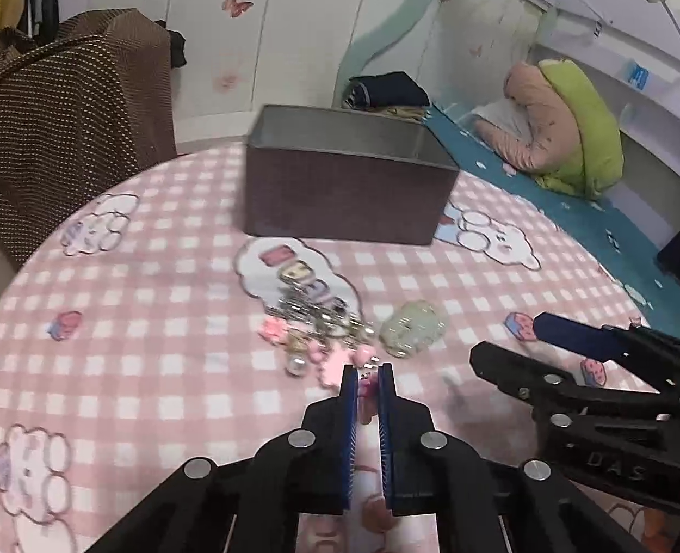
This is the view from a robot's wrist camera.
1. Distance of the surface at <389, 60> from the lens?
about 1.37 metres
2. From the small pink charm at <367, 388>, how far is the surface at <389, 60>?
about 1.66 metres
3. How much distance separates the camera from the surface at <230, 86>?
about 1.23 metres
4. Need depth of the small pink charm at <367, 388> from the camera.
about 0.12 metres
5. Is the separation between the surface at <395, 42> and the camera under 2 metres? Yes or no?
yes
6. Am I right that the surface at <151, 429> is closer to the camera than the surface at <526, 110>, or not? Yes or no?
yes
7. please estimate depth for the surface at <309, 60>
about 1.27 metres
